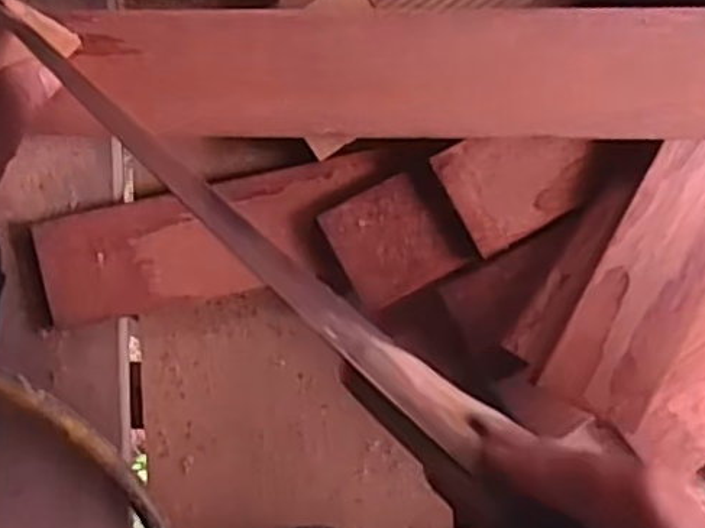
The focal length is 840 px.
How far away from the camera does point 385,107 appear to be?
17.51 inches

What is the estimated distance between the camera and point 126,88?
17.07 inches

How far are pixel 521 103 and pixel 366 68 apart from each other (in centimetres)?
8.3

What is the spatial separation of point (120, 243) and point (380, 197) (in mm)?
153

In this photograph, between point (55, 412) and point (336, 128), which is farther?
point (55, 412)

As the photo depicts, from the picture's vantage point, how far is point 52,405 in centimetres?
49.6

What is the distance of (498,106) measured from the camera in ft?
1.449

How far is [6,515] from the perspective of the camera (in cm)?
52.5

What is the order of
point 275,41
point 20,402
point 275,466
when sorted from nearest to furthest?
point 275,41, point 20,402, point 275,466

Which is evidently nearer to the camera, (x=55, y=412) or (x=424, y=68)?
(x=424, y=68)

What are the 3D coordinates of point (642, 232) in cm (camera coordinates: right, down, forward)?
(15.2, -1.7, 45.2)

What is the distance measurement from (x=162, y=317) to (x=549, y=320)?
227mm

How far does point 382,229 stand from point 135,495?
0.221 meters

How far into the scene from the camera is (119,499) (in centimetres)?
52.1

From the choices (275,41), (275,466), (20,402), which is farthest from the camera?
(275,466)

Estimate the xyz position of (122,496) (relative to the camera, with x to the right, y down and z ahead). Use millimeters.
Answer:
(-142, 142, 519)

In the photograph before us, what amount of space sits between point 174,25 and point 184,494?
291 mm

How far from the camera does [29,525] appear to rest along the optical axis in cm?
52.8

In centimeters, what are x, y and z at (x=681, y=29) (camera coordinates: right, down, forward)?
(16.5, -11.9, 42.7)

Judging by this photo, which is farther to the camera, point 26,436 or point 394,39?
point 26,436

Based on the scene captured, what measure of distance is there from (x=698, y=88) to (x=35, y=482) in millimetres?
441

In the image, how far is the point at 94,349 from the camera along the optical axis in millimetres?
505

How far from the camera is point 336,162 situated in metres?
0.487
